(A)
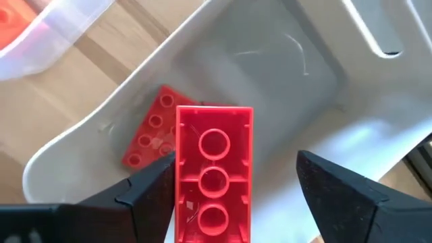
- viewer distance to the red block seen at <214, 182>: 9.3 cm
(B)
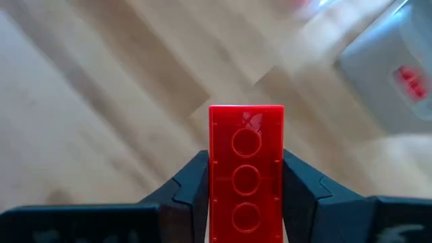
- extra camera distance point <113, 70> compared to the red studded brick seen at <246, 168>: 10.5 cm
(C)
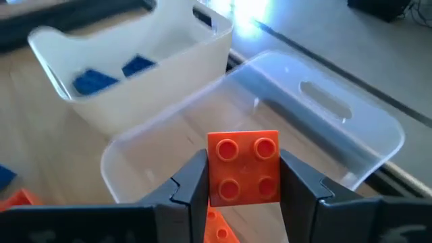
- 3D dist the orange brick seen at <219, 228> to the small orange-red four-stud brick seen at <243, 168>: 10.7 cm
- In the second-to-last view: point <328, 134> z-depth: 23.8 cm
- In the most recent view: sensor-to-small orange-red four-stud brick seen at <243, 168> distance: 9.2 cm
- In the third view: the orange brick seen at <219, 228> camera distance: 17.5 cm
